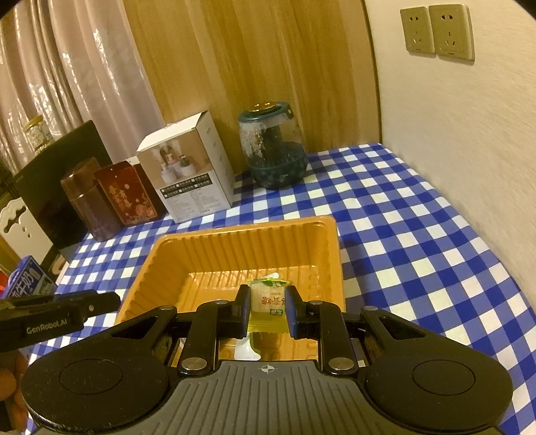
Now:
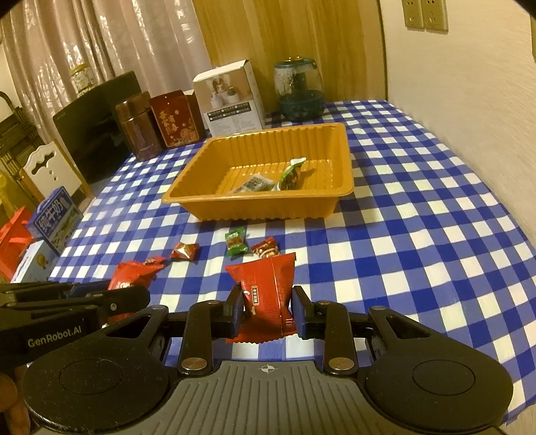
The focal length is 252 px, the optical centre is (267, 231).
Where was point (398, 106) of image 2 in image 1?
[396, 152]
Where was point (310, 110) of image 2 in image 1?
[288, 174]
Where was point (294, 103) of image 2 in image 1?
[266, 169]
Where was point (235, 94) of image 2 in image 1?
[190, 165]
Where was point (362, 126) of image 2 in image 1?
[356, 194]
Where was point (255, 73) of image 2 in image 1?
[216, 125]
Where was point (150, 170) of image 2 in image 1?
[106, 259]
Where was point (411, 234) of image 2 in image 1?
hidden
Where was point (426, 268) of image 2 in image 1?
out of view
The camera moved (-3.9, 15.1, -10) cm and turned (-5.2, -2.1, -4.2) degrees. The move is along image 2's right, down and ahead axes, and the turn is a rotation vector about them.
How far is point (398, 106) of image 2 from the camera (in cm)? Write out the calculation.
Same point in image 1: (396, 152)
Lens distortion: too large to triangulate
Estimated depth: about 58.7 cm
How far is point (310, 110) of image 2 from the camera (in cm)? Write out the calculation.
Same point in image 1: (288, 174)
Lens distortion: too large to triangulate
Estimated depth: about 56.7 cm
